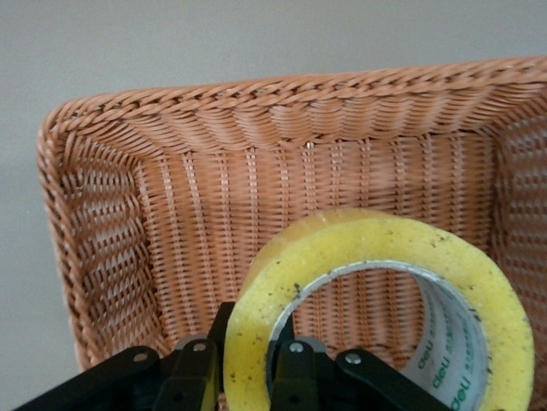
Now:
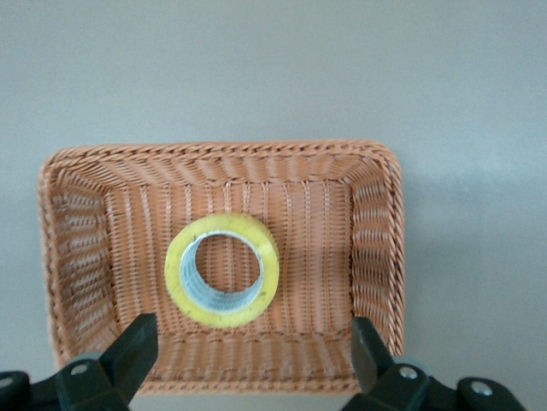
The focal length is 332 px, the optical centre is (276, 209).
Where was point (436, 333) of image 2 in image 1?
out of view
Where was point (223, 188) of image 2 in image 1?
[303, 151]
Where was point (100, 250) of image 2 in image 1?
[135, 246]
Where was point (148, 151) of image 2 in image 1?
[198, 98]
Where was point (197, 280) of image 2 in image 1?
hidden
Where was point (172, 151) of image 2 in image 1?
[236, 95]
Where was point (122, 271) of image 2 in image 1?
[166, 273]
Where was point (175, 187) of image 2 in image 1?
[232, 153]
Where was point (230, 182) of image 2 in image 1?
[313, 142]
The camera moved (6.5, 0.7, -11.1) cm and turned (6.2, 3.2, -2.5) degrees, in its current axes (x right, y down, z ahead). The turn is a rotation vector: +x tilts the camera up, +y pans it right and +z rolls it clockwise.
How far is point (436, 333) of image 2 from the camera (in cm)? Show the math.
Same point in image 1: out of view, so can't triangulate
Depth by eye ≈ 38.2 cm
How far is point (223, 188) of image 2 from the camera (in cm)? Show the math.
Same point in image 1: (303, 151)
Lens distortion: small
With the camera's turn undone = (303, 151) rotated by (-6.2, -3.2, 2.5) degrees = (286, 188)
Disparity in x = 286 − 223 = 63 px
Pixels from centre = 286 − 276 = 10 px
Depth = (focal length × move right − pixels from centre × move ahead) / disparity = (332 × 6.5 − 10 × (-11.1)) / 63 = (2158 − (-111)) / 63 = 2269 / 63 = 36.0 cm
